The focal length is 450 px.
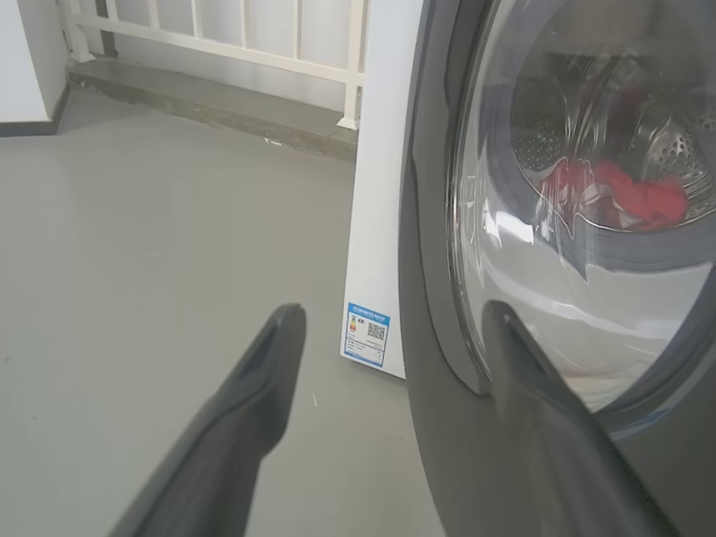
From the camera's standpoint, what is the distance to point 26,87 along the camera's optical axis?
1.233 meters

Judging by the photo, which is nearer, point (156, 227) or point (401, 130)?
point (401, 130)

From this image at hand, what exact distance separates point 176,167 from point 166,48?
21.17 inches

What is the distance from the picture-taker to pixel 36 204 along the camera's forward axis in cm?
109.7

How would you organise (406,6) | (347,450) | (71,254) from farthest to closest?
(71,254) → (347,450) → (406,6)

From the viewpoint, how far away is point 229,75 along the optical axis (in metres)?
1.483

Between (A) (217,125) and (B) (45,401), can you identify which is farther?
(A) (217,125)

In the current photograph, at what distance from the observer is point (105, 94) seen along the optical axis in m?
1.631

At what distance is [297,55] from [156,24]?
1.671ft

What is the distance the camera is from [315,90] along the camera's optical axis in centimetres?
139.8

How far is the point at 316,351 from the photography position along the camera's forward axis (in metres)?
0.773

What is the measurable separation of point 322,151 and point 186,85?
560mm

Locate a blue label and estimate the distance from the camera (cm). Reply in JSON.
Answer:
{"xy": [367, 336], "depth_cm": 69.4}

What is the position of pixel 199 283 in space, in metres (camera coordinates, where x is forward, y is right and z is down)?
(0.899, -0.309, 0.029)

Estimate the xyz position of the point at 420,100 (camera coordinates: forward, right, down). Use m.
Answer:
(0.430, 0.062, -0.167)

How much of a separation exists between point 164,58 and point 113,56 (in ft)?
0.763

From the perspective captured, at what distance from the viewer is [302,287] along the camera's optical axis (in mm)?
903

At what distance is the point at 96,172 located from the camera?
123.4 centimetres
